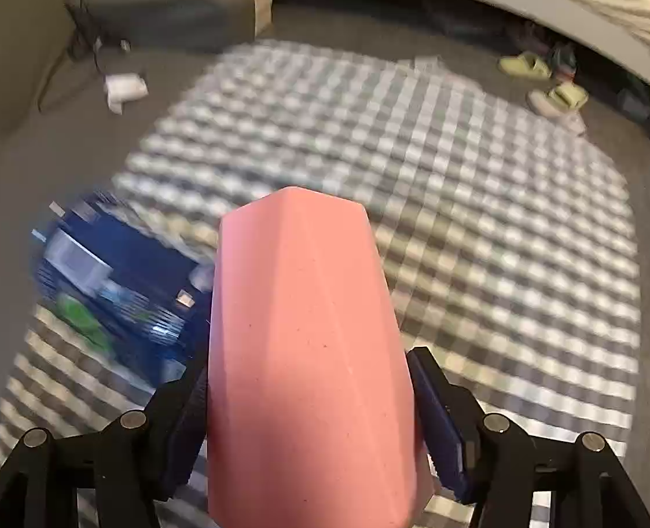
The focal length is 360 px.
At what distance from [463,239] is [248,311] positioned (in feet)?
0.509

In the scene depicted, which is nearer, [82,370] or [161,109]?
[82,370]

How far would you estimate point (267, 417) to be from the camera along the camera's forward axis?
0.247 feet

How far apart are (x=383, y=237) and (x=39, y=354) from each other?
0.745 feet

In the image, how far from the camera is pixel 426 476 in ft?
0.267

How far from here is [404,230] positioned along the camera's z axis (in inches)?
8.03

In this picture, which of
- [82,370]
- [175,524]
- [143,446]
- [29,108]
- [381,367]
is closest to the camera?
[143,446]

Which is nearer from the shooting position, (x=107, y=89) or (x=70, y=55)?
(x=107, y=89)

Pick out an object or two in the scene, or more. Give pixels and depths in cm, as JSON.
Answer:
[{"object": "gripped pink cup", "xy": [310, 385], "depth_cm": 7.8}]

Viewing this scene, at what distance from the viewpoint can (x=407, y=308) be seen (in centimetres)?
18.4

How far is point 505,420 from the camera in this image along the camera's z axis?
7.3 cm

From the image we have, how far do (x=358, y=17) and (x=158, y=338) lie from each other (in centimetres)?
150.3

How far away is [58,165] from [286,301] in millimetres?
651

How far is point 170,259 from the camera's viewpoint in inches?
5.02

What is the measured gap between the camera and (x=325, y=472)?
70mm

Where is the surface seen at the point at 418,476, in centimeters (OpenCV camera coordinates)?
(2.5, 5.5, 7.8)

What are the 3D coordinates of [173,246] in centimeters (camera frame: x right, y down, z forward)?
(-5.9, -0.7, 13.2)

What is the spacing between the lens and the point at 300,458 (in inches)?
2.79
